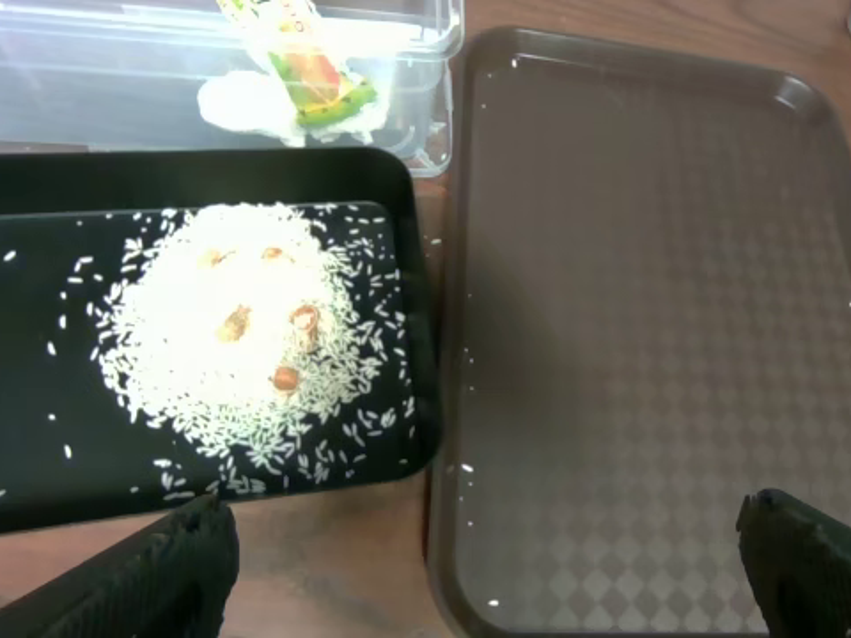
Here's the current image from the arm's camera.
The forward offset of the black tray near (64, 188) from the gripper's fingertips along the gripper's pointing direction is 23.8 centimetres.
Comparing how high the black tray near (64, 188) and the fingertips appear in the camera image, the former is higher.
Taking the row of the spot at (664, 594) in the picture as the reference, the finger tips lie above it.
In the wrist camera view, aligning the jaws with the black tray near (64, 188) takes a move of 22.8 centimetres to the left and 0.0 centimetres up.
